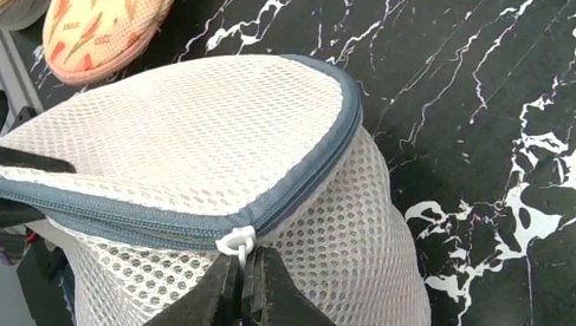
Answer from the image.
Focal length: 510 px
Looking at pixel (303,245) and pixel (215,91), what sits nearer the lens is pixel (303,245).
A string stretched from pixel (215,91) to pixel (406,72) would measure 136 mm.
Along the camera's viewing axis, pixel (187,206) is 145 mm out.
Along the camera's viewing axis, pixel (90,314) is 170 mm out.
